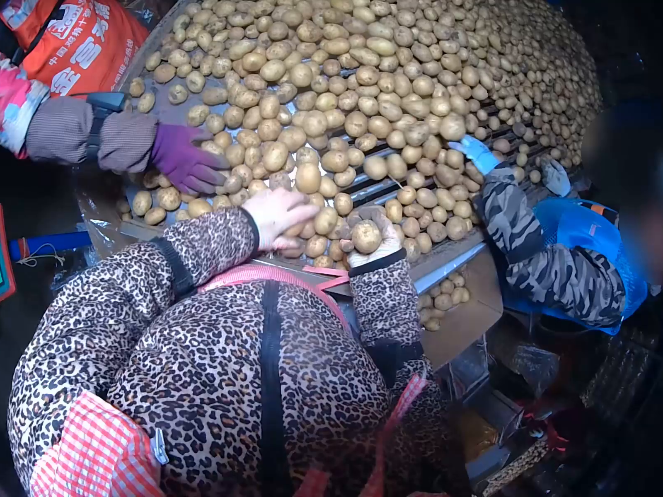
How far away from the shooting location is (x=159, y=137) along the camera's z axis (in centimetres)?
30.3

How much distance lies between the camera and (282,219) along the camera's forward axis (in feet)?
1.312

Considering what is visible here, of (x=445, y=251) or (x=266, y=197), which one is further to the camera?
(x=445, y=251)

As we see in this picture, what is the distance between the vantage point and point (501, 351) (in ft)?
5.021

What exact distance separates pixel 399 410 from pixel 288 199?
0.352 meters

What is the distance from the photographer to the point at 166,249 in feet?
0.908

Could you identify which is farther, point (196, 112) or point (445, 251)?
point (445, 251)

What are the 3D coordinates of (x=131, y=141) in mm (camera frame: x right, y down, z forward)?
(-296, -165, 270)

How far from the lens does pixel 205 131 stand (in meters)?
0.382

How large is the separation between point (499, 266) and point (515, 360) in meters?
1.319

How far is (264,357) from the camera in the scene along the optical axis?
7.42 inches

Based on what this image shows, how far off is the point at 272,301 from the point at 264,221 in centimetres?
16.4

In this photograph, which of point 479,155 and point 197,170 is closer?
point 197,170

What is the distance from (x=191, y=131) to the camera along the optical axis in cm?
35.1

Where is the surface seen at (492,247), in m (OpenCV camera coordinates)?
(0.386, -0.004, 0.522)

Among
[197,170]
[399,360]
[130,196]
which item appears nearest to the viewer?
[399,360]

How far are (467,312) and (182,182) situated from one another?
0.807 meters

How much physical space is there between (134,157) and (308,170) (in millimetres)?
294

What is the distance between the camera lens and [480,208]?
461 millimetres

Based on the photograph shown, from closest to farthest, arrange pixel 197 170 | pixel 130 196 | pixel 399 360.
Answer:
pixel 399 360 → pixel 197 170 → pixel 130 196

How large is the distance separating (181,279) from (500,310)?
775 millimetres

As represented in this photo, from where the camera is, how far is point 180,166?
14.07 inches

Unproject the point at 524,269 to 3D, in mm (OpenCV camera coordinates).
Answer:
(366, 38, 378)
